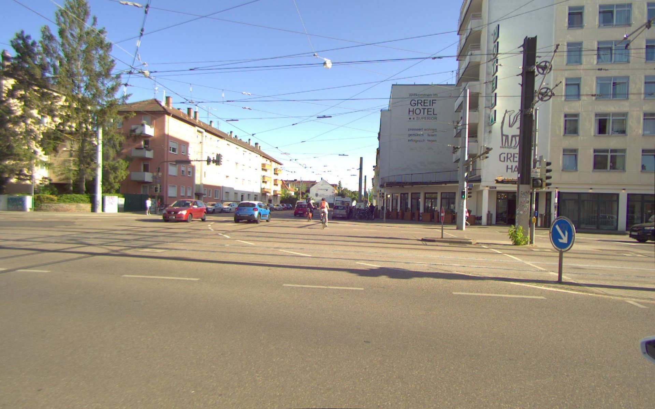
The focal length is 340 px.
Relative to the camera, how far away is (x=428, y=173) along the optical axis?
4118 centimetres

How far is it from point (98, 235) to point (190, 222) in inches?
282

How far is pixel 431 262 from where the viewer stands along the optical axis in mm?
8111

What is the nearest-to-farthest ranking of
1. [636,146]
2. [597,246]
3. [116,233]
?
[116,233] < [597,246] < [636,146]

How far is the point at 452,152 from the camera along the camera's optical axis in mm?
37586

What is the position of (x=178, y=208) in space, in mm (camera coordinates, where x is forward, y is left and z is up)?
(21109, 9515, -94)

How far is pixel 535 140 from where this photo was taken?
93.4ft

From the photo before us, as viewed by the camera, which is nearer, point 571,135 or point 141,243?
point 141,243

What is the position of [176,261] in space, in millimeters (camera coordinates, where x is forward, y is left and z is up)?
(7236, 3306, -1135)

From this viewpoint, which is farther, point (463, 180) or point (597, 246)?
point (463, 180)

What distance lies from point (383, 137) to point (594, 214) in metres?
22.7

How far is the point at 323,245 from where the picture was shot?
10.6m

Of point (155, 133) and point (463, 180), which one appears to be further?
point (155, 133)

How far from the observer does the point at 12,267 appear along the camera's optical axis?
6.15 m

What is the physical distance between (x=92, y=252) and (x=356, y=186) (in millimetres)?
35760

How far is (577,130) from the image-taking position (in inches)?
1089

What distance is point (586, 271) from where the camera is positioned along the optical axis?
24.9ft

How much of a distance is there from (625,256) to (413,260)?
7160mm

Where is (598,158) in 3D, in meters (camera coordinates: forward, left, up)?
(31.41, -25.08, 4.33)

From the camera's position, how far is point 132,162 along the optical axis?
42.4 meters

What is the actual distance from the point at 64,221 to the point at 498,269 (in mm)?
18726

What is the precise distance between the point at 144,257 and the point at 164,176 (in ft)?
128

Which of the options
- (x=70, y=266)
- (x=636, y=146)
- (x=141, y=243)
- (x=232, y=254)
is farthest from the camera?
(x=636, y=146)
